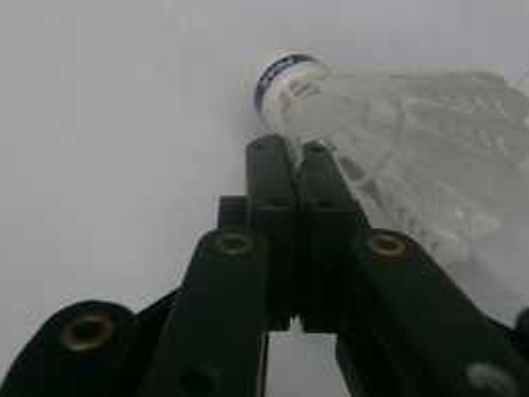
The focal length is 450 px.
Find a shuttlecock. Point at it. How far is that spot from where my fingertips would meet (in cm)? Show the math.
Where the fingertips would meet: at (283, 188), depth ≈ 11.2 cm
Shuttlecock: at (400, 140), depth ≈ 12.4 cm
Forward = object depth − fingertip depth = 12.4 − 11.2 = 1.2 cm
Right of the fingertips ≈ 3.3 cm
Down from the fingertips ≈ -1.2 cm
Distance = √(forward² + right² + down²) = √(1.2² + 3.3² + (-1.2)²) = 3.7 cm
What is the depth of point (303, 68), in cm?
14.0
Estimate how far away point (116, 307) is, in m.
0.061
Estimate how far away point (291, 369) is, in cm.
12.6
